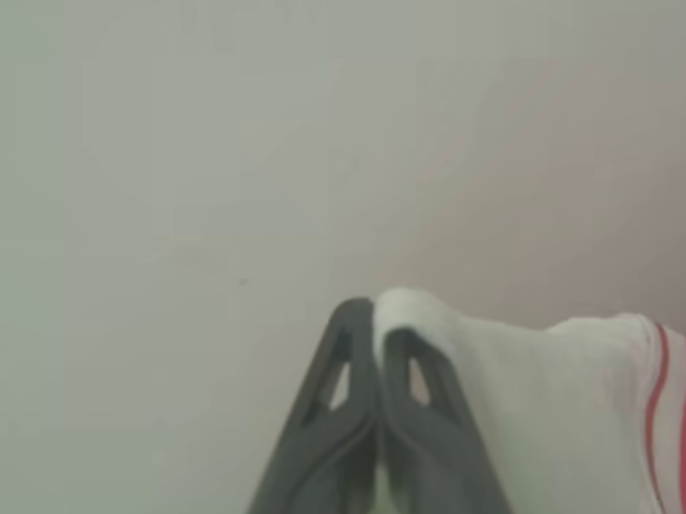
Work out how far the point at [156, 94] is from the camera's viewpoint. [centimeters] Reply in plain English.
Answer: The z-distance from the camera to the point at [156, 94] is 31.1 cm.
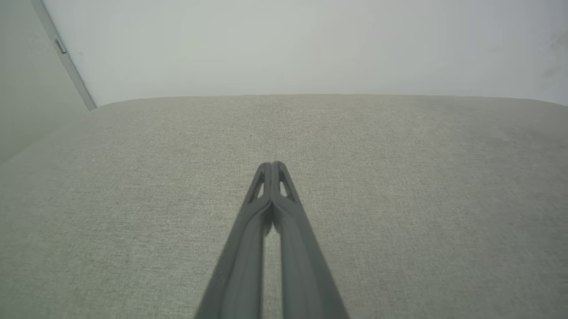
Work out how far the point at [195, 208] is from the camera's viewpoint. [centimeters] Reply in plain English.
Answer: The z-distance from the camera to the point at [195, 208] is 21.5 cm.
